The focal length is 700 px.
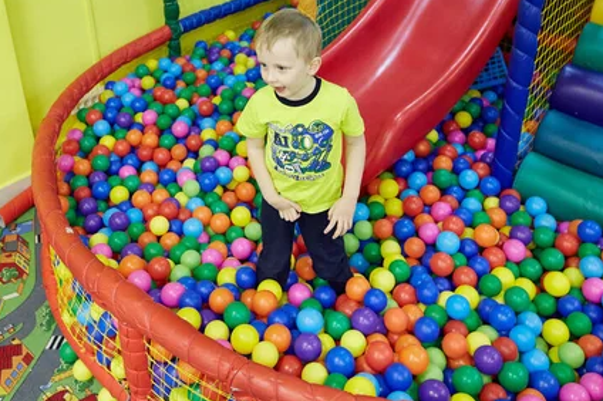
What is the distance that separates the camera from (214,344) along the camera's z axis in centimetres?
191

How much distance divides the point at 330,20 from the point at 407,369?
7.67 feet

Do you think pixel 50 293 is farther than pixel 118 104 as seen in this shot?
No

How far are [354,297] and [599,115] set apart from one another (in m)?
1.33

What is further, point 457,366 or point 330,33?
point 330,33

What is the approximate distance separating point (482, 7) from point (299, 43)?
65.7 inches

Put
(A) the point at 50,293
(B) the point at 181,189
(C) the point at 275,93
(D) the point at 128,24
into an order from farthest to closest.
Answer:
(D) the point at 128,24
(B) the point at 181,189
(A) the point at 50,293
(C) the point at 275,93

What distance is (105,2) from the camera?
359cm

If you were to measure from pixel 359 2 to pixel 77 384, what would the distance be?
8.89ft

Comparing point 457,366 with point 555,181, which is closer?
point 457,366

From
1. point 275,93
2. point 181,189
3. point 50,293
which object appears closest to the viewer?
point 275,93

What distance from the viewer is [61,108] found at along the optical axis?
3.01 m

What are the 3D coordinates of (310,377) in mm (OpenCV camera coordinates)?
(28, 563, 2255)

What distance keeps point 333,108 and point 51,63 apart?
1927 millimetres

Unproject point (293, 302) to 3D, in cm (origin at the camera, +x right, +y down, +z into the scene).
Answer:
(-3, 37, 255)

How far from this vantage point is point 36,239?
3.07 metres

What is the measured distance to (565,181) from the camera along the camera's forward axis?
3.01 metres

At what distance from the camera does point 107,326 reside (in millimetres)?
2387

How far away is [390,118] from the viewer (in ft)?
9.82

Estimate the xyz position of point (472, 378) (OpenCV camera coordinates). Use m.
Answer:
(0.54, 0.56, 2.25)

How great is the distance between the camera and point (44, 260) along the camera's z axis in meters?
2.73

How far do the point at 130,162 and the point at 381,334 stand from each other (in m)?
1.51

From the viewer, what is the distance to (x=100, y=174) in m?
3.19
